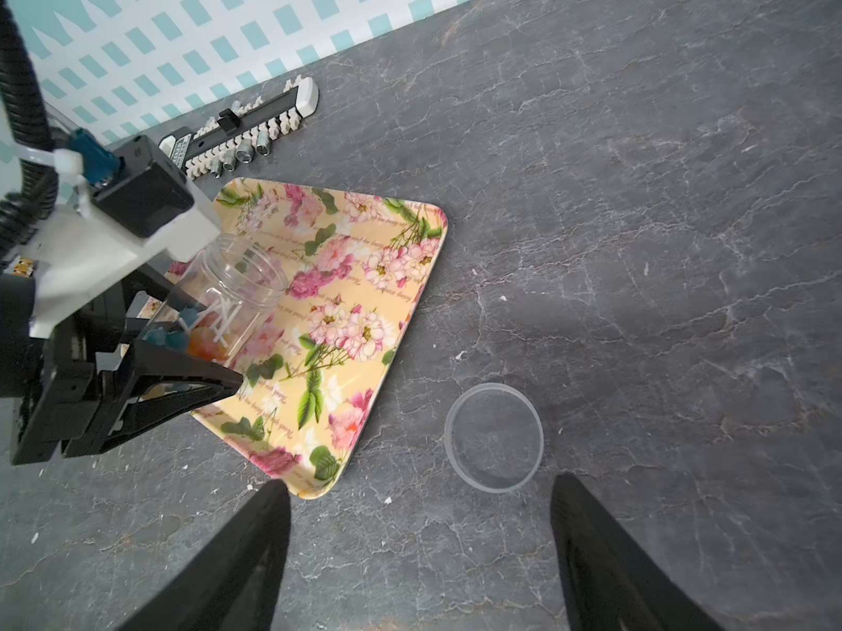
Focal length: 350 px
L/R offset from the jaws to the floral tray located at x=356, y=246: Left by 56 millimetres
